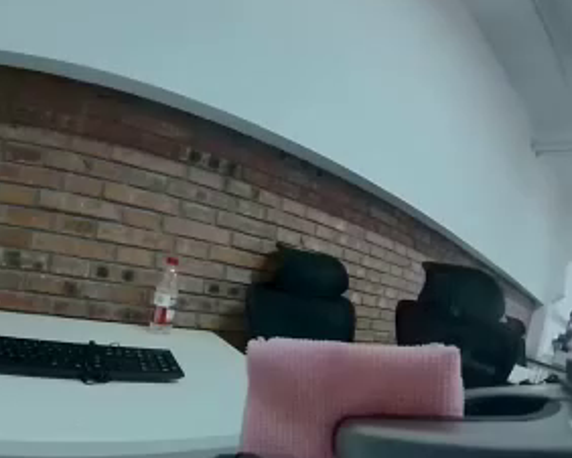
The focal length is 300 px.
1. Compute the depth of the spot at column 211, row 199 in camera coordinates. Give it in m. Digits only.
1.009
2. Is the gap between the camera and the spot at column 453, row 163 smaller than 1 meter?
No.
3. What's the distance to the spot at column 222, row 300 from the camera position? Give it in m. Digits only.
1.013
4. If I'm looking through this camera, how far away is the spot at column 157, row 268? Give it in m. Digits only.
0.887
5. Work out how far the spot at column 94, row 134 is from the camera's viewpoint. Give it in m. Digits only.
0.798
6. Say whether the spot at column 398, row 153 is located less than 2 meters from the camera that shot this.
Yes.
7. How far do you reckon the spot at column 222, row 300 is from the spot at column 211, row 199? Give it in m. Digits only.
0.346
